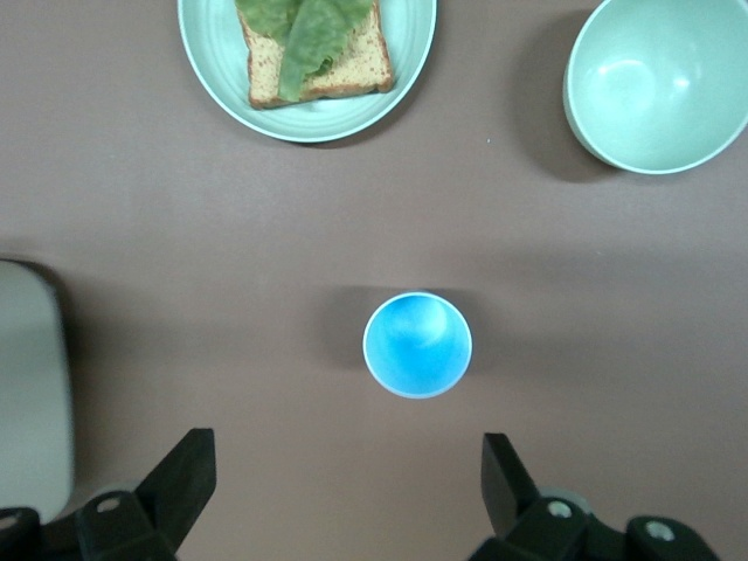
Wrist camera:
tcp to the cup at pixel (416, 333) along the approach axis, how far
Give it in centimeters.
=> 24.1 centimeters.
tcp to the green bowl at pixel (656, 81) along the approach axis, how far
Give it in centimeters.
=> 21.3 centimeters.
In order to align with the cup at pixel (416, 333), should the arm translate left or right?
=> Right.
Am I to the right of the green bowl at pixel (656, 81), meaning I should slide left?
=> No.
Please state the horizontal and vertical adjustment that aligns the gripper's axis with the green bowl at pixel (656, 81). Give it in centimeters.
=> 23.2 centimeters right, 20.7 centimeters up.
